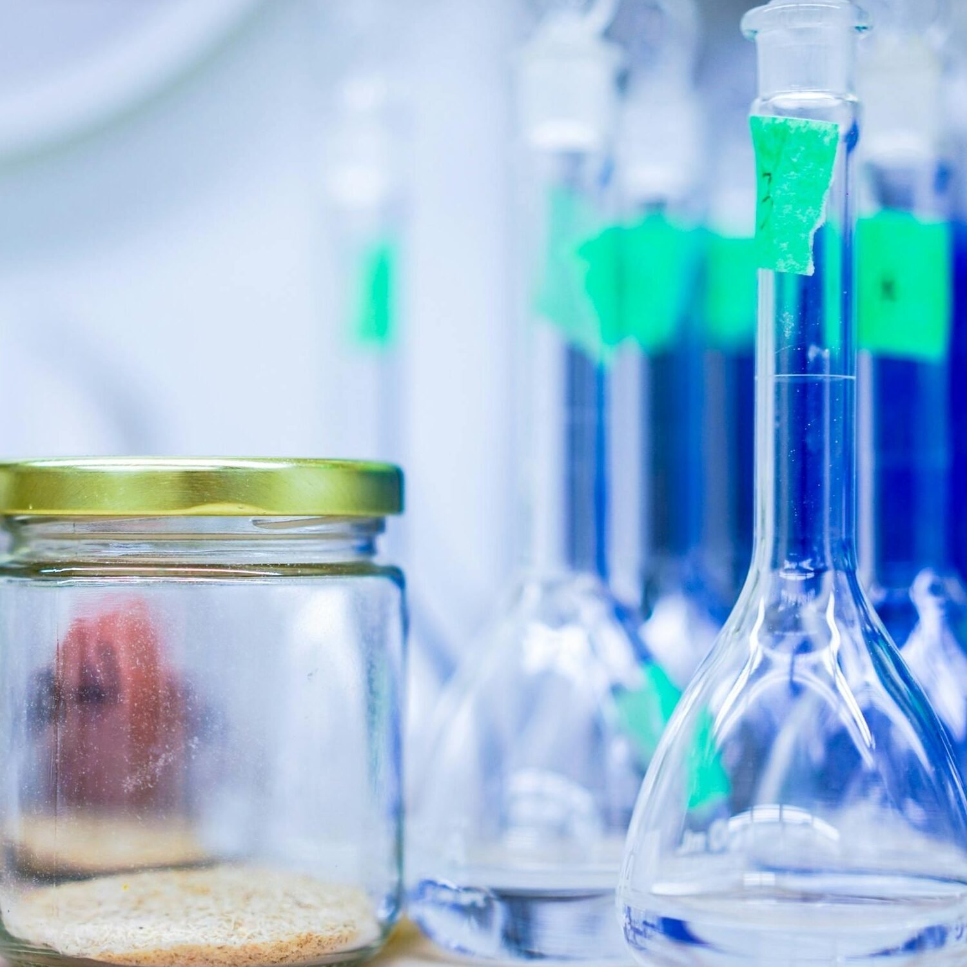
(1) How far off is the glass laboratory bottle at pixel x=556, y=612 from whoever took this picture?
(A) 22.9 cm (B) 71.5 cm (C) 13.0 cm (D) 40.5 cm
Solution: (D)
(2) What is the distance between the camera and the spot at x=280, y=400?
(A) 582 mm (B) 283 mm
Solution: (A)
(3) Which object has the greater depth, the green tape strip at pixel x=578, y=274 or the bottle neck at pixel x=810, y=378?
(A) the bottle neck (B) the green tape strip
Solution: (B)
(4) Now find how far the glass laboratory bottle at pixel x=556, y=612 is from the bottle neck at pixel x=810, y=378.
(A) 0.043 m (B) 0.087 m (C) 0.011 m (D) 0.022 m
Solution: (B)
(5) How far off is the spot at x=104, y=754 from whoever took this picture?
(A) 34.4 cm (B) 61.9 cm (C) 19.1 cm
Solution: (A)
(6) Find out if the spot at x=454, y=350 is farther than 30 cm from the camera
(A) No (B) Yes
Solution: (B)
